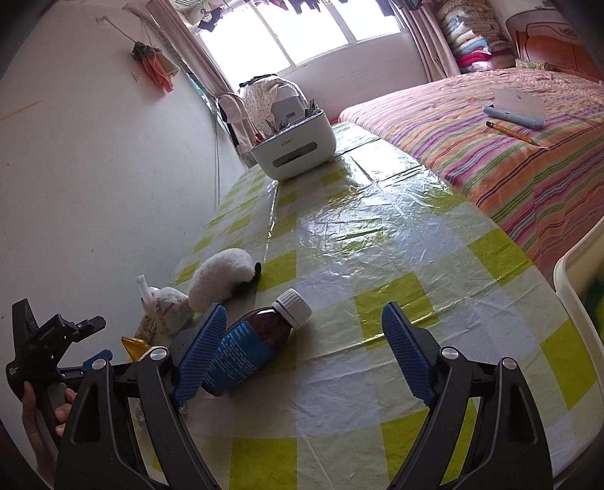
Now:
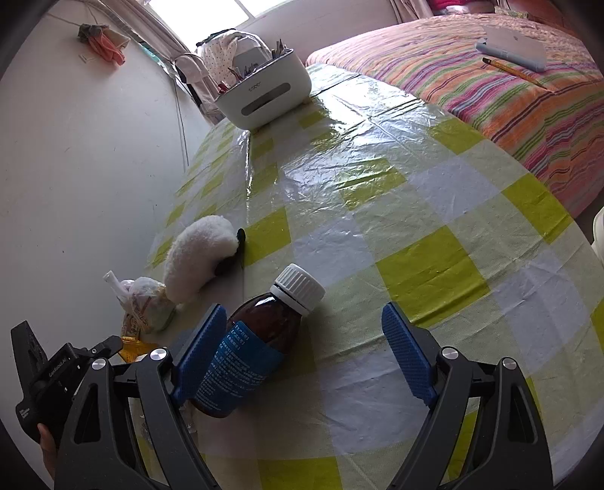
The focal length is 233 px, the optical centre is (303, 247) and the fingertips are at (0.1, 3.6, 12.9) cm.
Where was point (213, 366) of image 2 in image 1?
[219, 350]
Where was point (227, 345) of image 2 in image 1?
[232, 336]
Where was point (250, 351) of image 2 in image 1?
[249, 342]
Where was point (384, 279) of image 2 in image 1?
[357, 308]
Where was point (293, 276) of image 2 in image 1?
[291, 297]
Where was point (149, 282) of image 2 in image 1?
[174, 292]
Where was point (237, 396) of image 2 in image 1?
[231, 377]
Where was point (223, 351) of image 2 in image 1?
[228, 339]
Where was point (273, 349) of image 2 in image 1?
[266, 345]
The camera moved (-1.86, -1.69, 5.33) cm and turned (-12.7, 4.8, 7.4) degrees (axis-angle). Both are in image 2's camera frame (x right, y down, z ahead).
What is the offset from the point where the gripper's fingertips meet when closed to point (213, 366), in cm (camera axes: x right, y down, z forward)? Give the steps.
Match in image 1: (219, 350)
Lens distortion: noticeable, but triangulation still works here
Corrected for the turn = (219, 350) rotated by (12.7, -4.8, -7.4) degrees = (214, 306)
Parallax in y = 306 - 366 = -60 px
Pixels from centre = 306 - 247 = 59 px
Depth = (focal length * move down - pixels from centre * move ahead) / parallax = (233 * (-1.69) - 59 * 5.33) / (-60) = (-393.77 - 314.47) / (-60) = -708.24 / (-60) = 11.8 cm
Right of the camera: about -5.3 cm
Down from the camera: about 7.1 cm
Offset = (right, down, depth) - fingertips = (-5.3, 7.1, 11.8) - (0.1, 3.6, 12.9) = (-5.4, 3.5, -1.1) cm
Between the fingers? no
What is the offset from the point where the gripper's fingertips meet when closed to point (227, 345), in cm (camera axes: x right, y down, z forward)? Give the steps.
Match in image 1: (232, 336)
Lens distortion: noticeable, but triangulation still works here
Corrected for the turn = (232, 336) rotated by (12.7, -4.8, -7.4) degrees = (224, 291)
Parallax in y = 291 - 345 = -54 px
Pixels from centre = 291 - 247 = 44 px
Depth = (focal length * move down - pixels from centre * move ahead) / parallax = (233 * (-1.69) - 44 * 5.33) / (-54) = (-393.77 - 234.52) / (-54) = -628.29 / (-54) = 11.6 cm
Right of the camera: about -4.2 cm
Down from the camera: about 5.5 cm
Offset = (right, down, depth) - fingertips = (-4.2, 5.5, 11.6) - (0.1, 3.6, 12.9) = (-4.3, 1.9, -1.3) cm
Between the fingers? maybe
